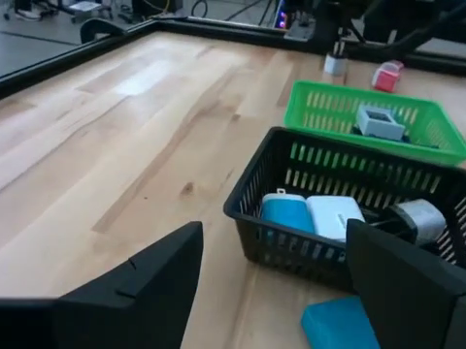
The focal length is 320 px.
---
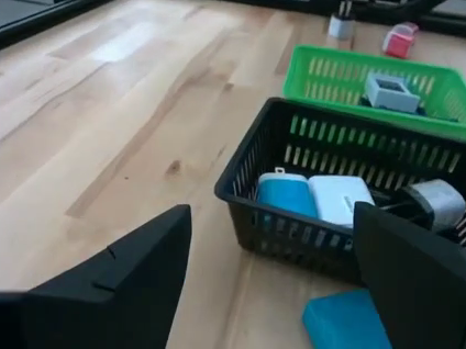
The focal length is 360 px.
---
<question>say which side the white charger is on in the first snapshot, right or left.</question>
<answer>right</answer>
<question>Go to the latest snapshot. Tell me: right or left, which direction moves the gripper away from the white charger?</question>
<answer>left</answer>
